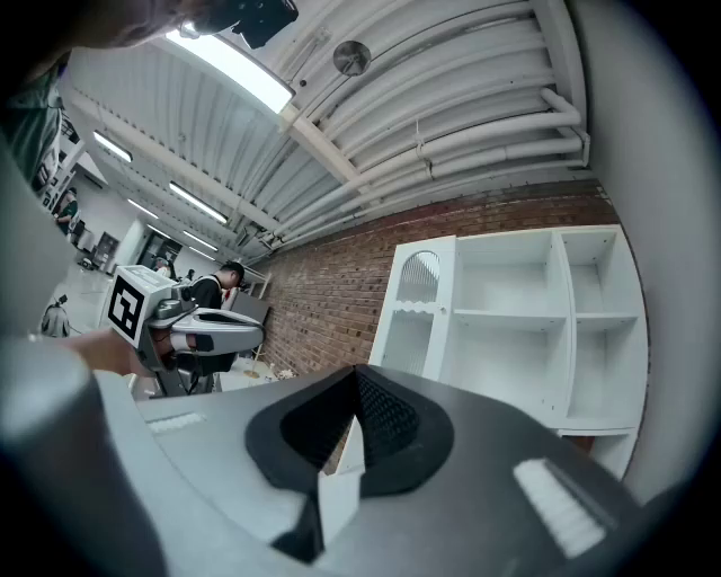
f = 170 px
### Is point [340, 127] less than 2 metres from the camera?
yep

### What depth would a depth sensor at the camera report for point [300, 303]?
about 1.95 metres

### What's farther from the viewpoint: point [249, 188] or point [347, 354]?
point [249, 188]

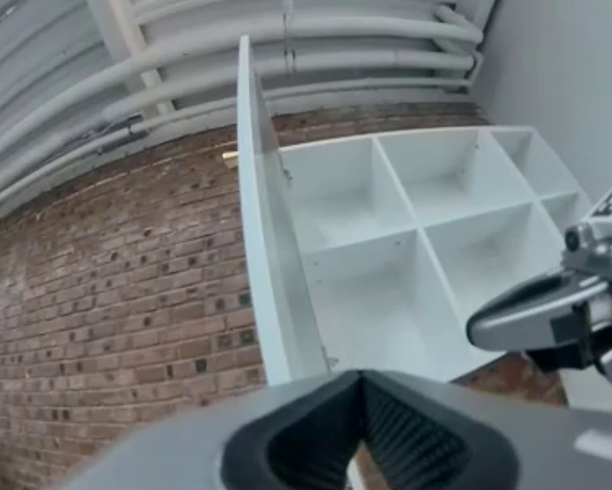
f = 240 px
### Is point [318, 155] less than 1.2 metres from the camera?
yep

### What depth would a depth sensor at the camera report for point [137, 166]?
about 1.16 metres

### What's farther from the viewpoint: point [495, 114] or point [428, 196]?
point [495, 114]

